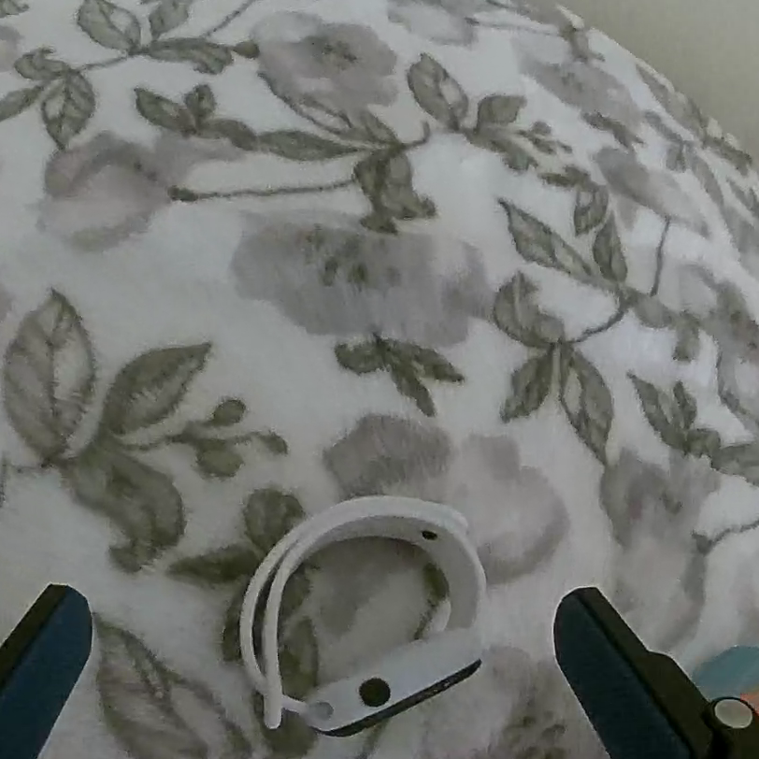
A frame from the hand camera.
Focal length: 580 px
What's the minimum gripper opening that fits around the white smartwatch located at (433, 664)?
5.8 cm

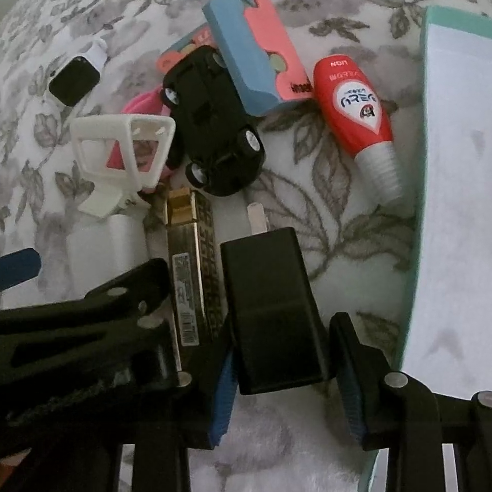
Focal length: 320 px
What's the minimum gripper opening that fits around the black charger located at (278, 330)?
2.9 cm

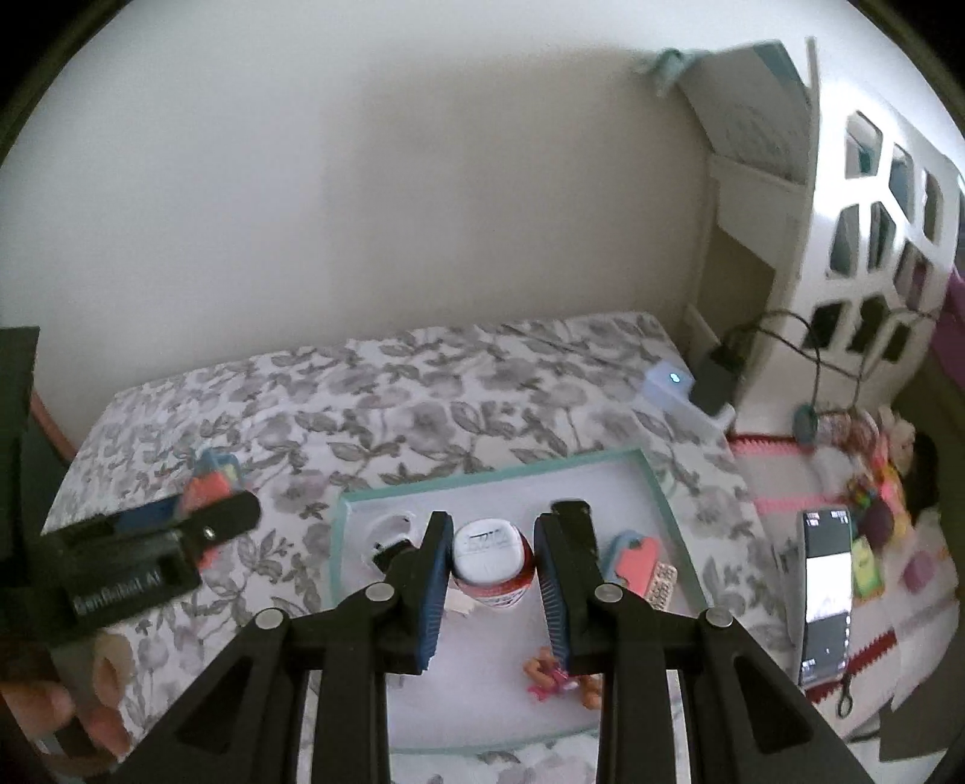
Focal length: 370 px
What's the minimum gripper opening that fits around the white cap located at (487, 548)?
2.1 cm

